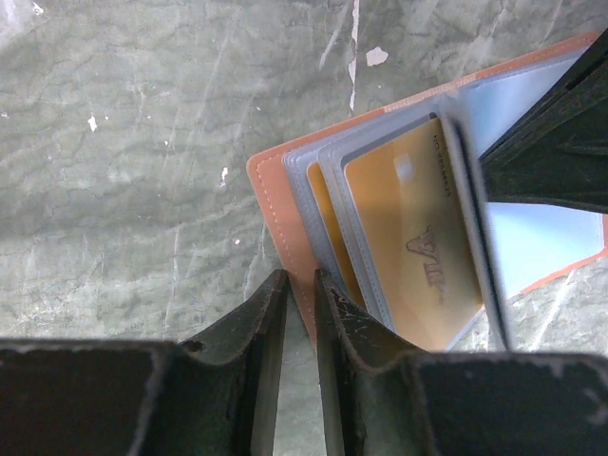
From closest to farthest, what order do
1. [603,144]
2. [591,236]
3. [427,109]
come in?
[603,144]
[427,109]
[591,236]

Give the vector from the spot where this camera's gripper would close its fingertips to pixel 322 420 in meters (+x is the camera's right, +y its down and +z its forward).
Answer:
(0.008, 0.070, 0.023)

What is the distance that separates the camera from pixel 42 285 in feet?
0.44

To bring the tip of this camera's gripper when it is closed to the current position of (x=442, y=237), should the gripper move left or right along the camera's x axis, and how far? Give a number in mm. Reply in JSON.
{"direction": "right", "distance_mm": 54}

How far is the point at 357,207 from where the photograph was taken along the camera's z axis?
13.0 centimetres

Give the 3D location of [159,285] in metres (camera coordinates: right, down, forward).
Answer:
(-0.055, 0.021, 0.143)

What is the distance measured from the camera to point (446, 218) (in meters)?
0.15

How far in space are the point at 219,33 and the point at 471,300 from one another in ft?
0.47

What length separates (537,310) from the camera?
0.19 meters

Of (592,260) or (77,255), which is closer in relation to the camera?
(77,255)

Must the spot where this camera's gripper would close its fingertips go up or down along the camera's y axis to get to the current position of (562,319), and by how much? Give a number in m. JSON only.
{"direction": "down", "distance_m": 0.028}

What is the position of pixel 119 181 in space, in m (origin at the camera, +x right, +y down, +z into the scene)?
(-0.065, -0.017, 0.132)

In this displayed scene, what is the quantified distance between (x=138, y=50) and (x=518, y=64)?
0.493 feet

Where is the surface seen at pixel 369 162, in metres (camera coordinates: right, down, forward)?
(0.023, -0.023, 0.128)

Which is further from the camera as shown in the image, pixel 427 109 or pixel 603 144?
pixel 427 109

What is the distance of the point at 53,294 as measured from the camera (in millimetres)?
135

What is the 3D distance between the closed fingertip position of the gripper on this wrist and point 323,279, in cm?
1.4

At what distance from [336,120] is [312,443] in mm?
147

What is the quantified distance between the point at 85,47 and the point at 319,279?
11.2 cm

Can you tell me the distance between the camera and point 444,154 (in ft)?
0.47

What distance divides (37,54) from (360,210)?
117 millimetres

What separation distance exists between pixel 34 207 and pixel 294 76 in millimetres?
103

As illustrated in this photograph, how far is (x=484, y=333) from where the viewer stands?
182 millimetres

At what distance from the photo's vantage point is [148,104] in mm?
128

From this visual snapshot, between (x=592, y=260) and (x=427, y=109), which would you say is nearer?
(x=427, y=109)

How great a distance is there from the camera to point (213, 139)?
0.14 meters

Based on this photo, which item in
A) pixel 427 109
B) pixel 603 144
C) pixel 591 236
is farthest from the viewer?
pixel 591 236
